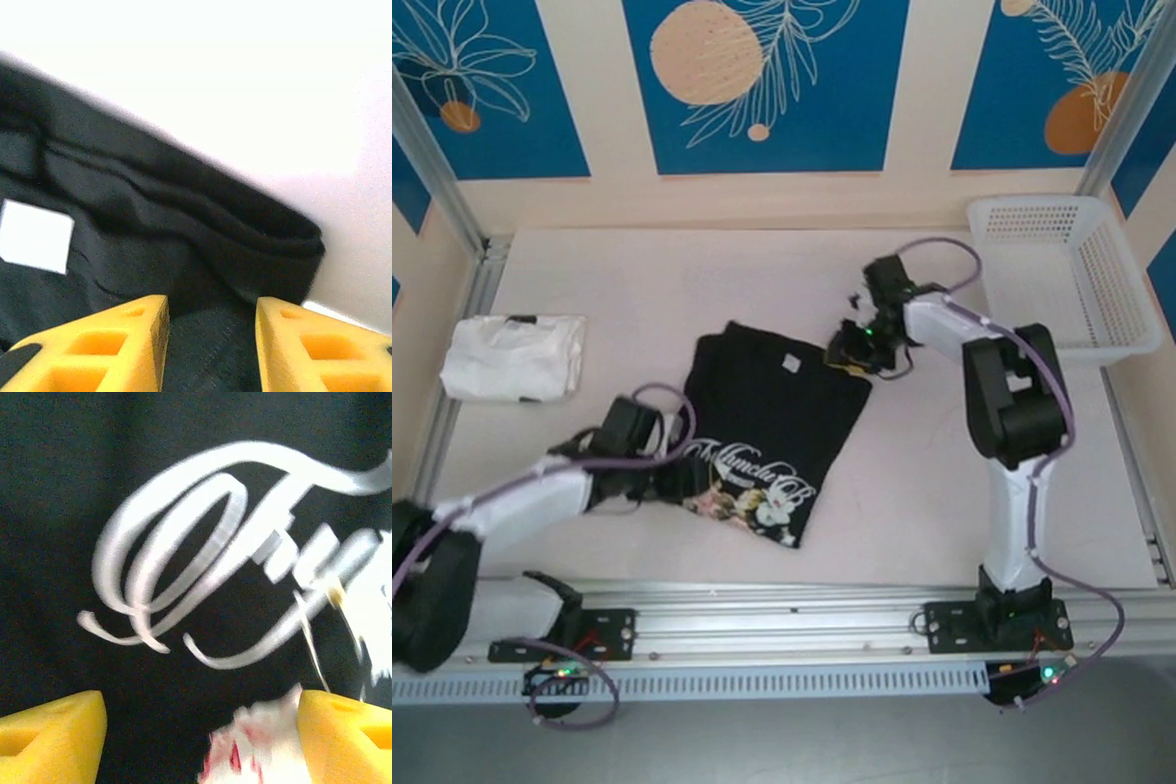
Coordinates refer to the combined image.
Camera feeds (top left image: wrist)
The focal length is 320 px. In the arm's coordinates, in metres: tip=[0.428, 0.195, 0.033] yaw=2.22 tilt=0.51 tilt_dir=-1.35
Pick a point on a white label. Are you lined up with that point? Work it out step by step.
White label: at (33, 237)
Spot straight below the gripper: (223, 299)
Offset right in the picture ≈ -0.084 m
Offset up in the picture ≈ 0.006 m
Picture right, in the arm's axes = (cos(yaw), sin(yaw)) = (cos(2.22), sin(2.22)) = (-0.605, 0.797)
Picture up, in the arm's axes = (-sin(yaw), cos(yaw)) = (-0.797, -0.605)
Move = offset right · picture right + offset up · picture up = -0.084 · (-0.605, 0.797) + 0.006 · (-0.797, -0.605) = (0.046, -0.071) m
New position = tip + move = (0.428, 0.195) + (0.046, -0.071) = (0.474, 0.124) m
Length of the move = √(0.046² + (-0.071)²) = 0.085 m
Lined up (within 0.02 m)? 0.085 ≥ 0.02, so no
